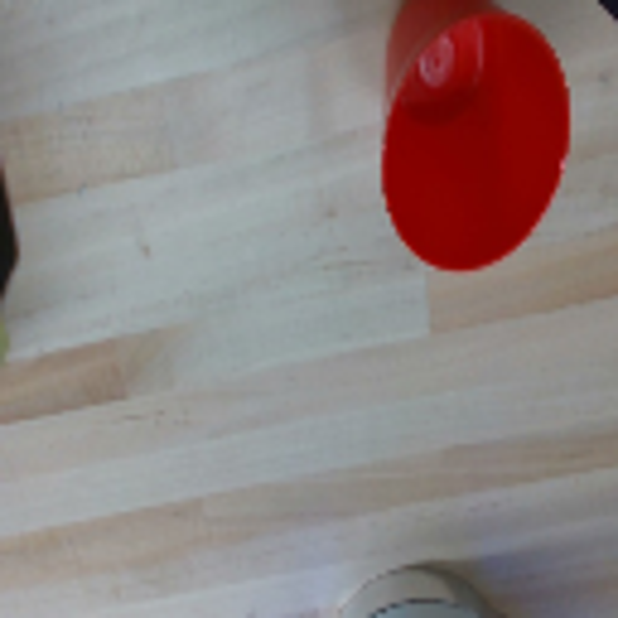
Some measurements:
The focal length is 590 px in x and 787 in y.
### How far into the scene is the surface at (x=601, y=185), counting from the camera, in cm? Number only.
34

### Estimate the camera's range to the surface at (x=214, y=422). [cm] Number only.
40

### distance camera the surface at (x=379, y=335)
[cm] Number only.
37

